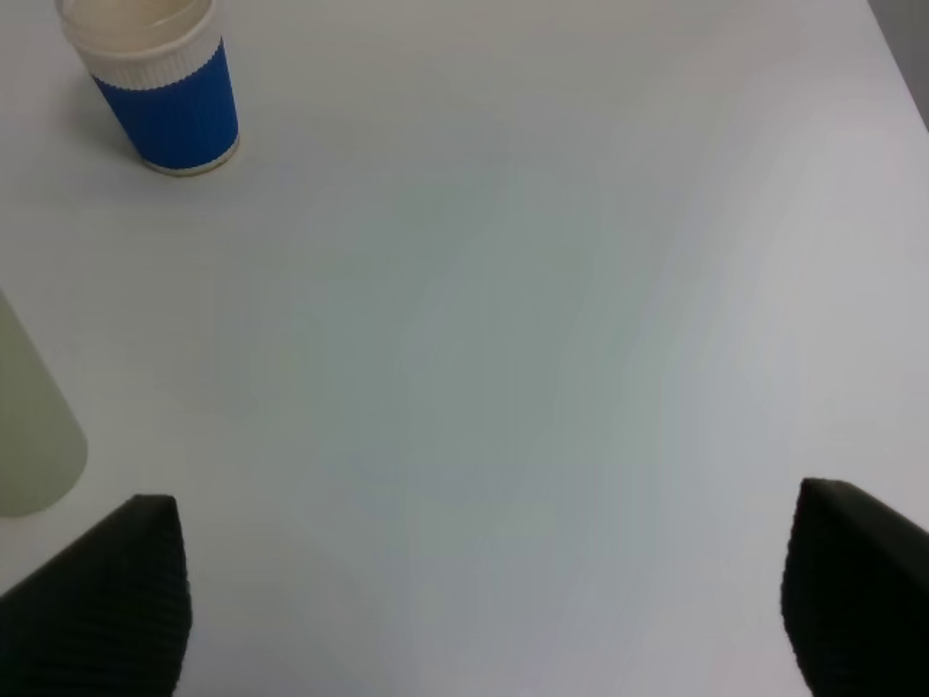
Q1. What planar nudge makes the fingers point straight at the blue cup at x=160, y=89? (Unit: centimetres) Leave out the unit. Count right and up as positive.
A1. -15.0, 2.9

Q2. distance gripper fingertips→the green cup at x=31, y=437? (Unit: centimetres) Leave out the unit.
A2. 28.6

